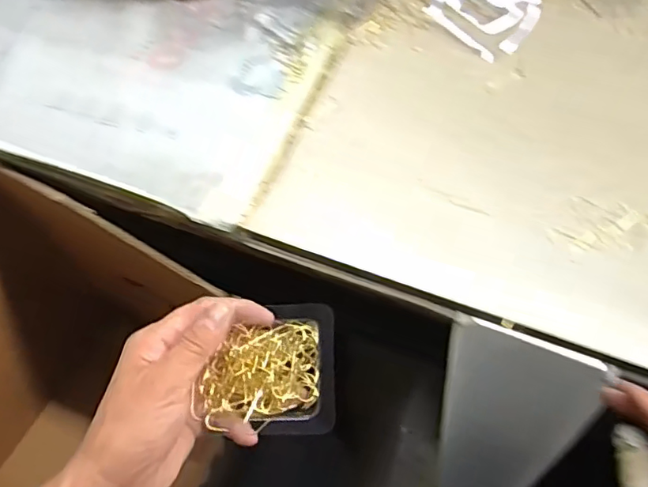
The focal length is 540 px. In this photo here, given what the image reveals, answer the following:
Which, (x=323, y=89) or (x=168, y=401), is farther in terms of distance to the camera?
(x=323, y=89)

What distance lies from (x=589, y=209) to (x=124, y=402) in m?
0.38

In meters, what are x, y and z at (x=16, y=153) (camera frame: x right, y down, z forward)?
(-0.286, -0.083, 0.500)

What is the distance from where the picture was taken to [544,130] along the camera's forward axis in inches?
19.75

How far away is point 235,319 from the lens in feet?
1.10

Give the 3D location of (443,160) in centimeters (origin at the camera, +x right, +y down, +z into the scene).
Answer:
(10.7, -7.4, 48.0)

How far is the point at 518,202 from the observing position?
17.98 inches

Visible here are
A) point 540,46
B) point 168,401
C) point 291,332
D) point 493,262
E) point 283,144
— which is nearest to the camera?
point 168,401

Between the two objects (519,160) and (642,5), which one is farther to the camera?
(642,5)

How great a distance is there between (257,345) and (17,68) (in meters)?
0.41

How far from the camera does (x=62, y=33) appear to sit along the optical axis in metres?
0.56

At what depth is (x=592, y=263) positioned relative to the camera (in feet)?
1.39

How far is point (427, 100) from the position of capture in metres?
0.51

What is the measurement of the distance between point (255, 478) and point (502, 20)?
55.1 centimetres

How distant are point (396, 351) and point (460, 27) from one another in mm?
463

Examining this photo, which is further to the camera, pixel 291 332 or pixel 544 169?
pixel 544 169

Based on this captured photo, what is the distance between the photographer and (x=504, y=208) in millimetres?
456

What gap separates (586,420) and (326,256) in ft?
0.78

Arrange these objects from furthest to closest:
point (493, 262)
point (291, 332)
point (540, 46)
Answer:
point (540, 46), point (493, 262), point (291, 332)

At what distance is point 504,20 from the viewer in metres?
0.51

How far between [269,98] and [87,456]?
348 millimetres

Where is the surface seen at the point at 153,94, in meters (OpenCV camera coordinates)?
(-0.162, -0.142, 0.514)

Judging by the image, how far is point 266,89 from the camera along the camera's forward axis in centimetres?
51.8
